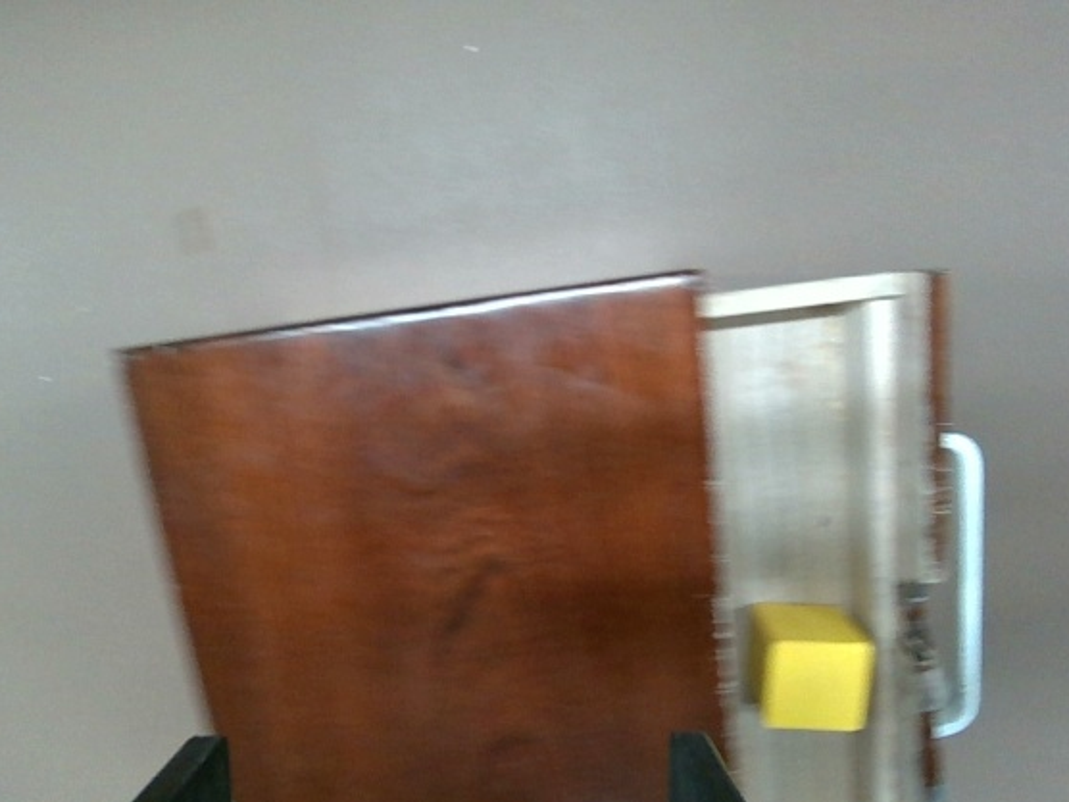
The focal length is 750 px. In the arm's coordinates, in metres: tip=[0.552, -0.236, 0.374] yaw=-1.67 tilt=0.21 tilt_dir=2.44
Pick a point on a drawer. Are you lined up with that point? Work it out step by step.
Drawer: at (798, 443)
Spot straight below the gripper: (518, 510)
Error right in the picture ≈ 0.142 m
Error up in the picture ≈ 0.010 m
Picture right, in the arm's axes = (cos(yaw), sin(yaw)) = (cos(-1.67), sin(-1.67)) = (-0.099, -0.995)
Picture up, in the arm's axes = (-sin(yaw), cos(yaw)) = (0.995, -0.099)
Move = error right × picture right + error up × picture up = 0.142 × (-0.099, -0.995) + 0.010 × (0.995, -0.099) = (-0.004, -0.142) m
Target = tip + move = (0.552, -0.236) + (-0.004, -0.142) = (0.548, -0.378) m
Distance to move = √((-0.004)² + (-0.142)²) = 0.142 m
Lined up (within 0.02 m)? 0.142 ≥ 0.02, so no
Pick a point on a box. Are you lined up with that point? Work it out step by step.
Box: at (433, 577)
Spot straight below the gripper: (518, 510)
Error right in the picture ≈ -0.040 m
Error up in the picture ≈ -0.032 m
Picture right, in the arm's axes = (cos(yaw), sin(yaw)) = (cos(-1.67), sin(-1.67)) = (-0.099, -0.995)
Picture up, in the arm's axes = (-sin(yaw), cos(yaw)) = (0.995, -0.099)
Move = error right × picture right + error up × picture up = -0.040 × (-0.099, -0.995) + (-0.032) × (0.995, -0.099) = (-0.028, 0.043) m
Target = tip + move = (0.552, -0.236) + (-0.028, 0.043) = (0.524, -0.193) m
Distance to move = √((-0.028)² + 0.043²) = 0.051 m
Lined up (within 0.02 m)? 0.051 ≥ 0.02, so no
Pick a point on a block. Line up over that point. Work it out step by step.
Block: at (806, 668)
Spot straight below the gripper: (518, 510)
Error right in the picture ≈ 0.142 m
Error up in the picture ≈ -0.098 m
Picture right, in the arm's axes = (cos(yaw), sin(yaw)) = (cos(-1.67), sin(-1.67)) = (-0.099, -0.995)
Picture up, in the arm's axes = (-sin(yaw), cos(yaw)) = (0.995, -0.099)
Move = error right × picture right + error up × picture up = 0.142 × (-0.099, -0.995) + (-0.098) × (0.995, -0.099) = (-0.112, -0.132) m
Target = tip + move = (0.552, -0.236) + (-0.112, -0.132) = (0.440, -0.368) m
Distance to move = √((-0.112)² + (-0.132)²) = 0.173 m
Already lined up (within 0.02 m)? 0.173 ≥ 0.02, so no
